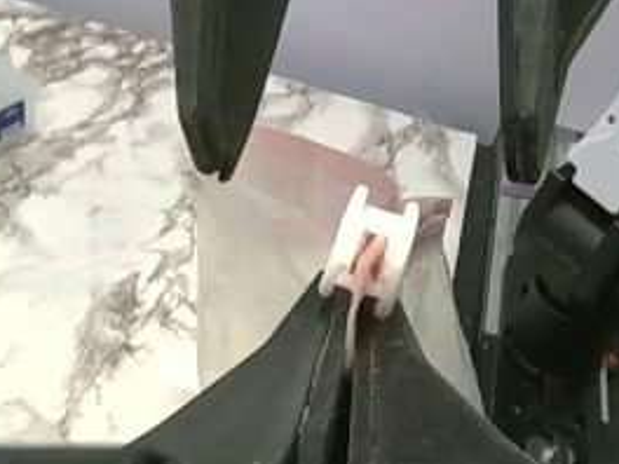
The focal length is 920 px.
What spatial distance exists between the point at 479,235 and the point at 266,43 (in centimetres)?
58.7

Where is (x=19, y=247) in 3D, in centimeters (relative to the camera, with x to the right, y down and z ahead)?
(-18.7, 0.9, 61.7)

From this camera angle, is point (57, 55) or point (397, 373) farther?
point (57, 55)

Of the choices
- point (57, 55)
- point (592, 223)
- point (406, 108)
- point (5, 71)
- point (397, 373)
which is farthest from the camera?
point (406, 108)

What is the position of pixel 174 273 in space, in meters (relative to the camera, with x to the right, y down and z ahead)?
(-0.089, 0.027, 0.625)

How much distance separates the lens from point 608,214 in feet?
1.679

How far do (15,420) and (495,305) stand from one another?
32.9cm

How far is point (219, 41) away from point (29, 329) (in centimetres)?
47.2

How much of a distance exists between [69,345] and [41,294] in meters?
0.047

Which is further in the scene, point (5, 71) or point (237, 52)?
point (5, 71)

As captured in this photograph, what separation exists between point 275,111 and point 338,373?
27.96 inches

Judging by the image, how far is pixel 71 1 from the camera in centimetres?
88.6

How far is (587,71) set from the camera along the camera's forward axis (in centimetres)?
81.3

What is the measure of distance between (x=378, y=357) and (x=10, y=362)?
1.566 feet

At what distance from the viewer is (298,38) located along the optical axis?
859mm

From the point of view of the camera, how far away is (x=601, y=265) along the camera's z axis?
0.509m

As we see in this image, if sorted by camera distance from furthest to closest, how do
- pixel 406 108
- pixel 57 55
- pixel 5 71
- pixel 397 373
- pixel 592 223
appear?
pixel 406 108 > pixel 57 55 > pixel 5 71 > pixel 592 223 > pixel 397 373

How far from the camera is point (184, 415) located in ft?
0.300

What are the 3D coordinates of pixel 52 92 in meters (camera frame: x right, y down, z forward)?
(-0.206, -0.114, 0.759)

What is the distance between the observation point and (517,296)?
0.589 metres

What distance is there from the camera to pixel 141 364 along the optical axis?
560 millimetres

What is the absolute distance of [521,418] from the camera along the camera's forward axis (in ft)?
1.875

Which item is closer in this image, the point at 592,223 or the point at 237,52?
the point at 237,52
